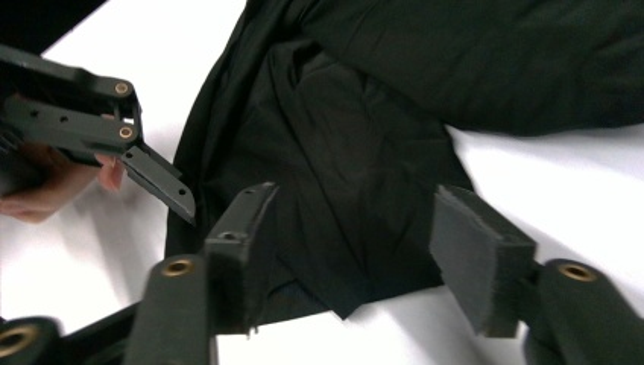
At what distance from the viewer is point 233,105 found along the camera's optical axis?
0.182 metres

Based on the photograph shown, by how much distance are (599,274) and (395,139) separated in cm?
9.6

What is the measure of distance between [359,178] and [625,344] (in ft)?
0.347

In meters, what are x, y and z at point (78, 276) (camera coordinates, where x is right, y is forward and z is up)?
(-0.150, 0.202, -0.058)

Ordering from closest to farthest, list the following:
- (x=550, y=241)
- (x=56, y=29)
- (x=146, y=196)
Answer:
1. (x=550, y=241)
2. (x=146, y=196)
3. (x=56, y=29)

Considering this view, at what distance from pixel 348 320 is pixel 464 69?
0.358ft

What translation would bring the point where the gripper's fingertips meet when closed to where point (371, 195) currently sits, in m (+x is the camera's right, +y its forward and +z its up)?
(0.013, 0.029, 0.001)

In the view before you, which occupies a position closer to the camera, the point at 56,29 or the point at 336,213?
the point at 336,213

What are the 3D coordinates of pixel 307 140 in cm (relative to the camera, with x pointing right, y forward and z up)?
(-0.7, 16.4, 2.1)

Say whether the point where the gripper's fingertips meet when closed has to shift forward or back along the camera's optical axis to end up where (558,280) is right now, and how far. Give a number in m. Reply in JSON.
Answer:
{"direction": "back", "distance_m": 0.052}

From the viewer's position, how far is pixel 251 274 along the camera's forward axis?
70mm

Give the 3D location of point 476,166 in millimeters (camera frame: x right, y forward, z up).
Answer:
(63, 135, 6)

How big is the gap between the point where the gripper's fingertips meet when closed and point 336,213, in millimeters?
36

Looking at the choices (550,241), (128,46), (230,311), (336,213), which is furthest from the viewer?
(128,46)

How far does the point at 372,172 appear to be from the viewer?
146 millimetres

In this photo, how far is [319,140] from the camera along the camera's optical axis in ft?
0.532

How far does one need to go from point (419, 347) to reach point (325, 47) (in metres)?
0.148

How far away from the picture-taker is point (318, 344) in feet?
0.416

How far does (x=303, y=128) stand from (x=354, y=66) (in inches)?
1.58

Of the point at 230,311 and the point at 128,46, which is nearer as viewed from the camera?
the point at 230,311

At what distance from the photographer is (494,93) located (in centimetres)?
12.6

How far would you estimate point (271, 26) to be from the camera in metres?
0.186

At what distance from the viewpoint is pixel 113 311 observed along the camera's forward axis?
17.7 centimetres

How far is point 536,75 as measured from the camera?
0.118m

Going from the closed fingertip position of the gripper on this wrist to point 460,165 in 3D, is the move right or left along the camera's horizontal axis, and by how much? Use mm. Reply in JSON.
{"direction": "right", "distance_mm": 48}

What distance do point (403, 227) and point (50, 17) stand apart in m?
0.562
